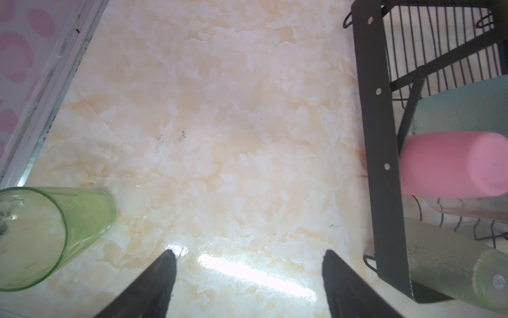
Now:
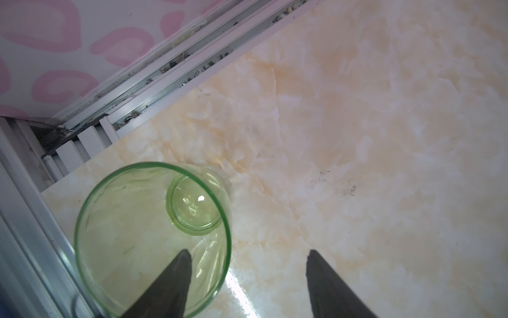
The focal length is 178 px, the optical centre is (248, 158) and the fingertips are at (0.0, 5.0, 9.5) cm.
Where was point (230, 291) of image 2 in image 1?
[152, 251]
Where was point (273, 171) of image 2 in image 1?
[128, 159]
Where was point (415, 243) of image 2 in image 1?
[239, 135]
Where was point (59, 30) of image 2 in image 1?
out of view
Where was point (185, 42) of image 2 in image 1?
[29, 126]
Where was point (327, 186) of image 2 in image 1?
[167, 143]
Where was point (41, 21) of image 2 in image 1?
out of view
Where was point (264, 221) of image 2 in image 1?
[144, 192]
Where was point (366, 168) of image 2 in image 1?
[182, 116]
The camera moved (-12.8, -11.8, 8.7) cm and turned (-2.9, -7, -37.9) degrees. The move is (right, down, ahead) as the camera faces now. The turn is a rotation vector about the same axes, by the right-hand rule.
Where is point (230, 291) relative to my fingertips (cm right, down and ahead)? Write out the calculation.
Same point in image 1: (152, 251)
Lens distortion: small
Without the rotation = (152, 251) rotated by (2.9, 7, 37.9) degrees = (148, 170)
Parallax in y = 170 - 291 = -121 px
Pixels from centre = 170 - 158 = 12 px
Depth = (focal length × move down - pixels from centre × move ahead) / parallax = (178 × (-11.8) - 12 × 8.7) / (-121) = (-2100.4 - 104.4) / (-121) = -2204.8 / (-121) = 18.2 cm
Right of the camera ≈ -1.8 cm
Down from the camera ≈ 12.7 cm
From the fingertips = (right, down, depth) - fingertips = (-1.8, 12.7, 18.2) - (0.0, 5.0, 9.5) = (-1.8, 7.7, 8.7) cm
Between the fingers? no
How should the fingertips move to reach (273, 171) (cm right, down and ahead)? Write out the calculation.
Same point in image 1: (128, 159)
Lens distortion: small
Without the rotation = (128, 159) rotated by (2.9, 7, 37.9) degrees = (180, 88)
Parallax in x = 180 - 273 = -93 px
Pixels from centre = 180 - 248 = -68 px
Depth = (focal length × move right - pixels from centre × move ahead) / parallax = (178 × (-12.8) - (-68) × 8.7) / (-93) = (-2278.4 - (-591.6)) / (-93) = -1686.8 / (-93) = 18.1 cm
Right of the camera = (x - centre x) × depth / focal length = (273 - 248) × 18.1 / 178 = 2.5 cm
Down from the camera = (y - centre y) × depth / focal length = (171 - 158) × 18.1 / 178 = 1.3 cm
From the fingertips = (right, down, depth) - fingertips = (2.5, 1.3, 18.1) - (0.0, 5.0, 9.5) = (2.5, -3.7, 8.6) cm
Between the fingers? no
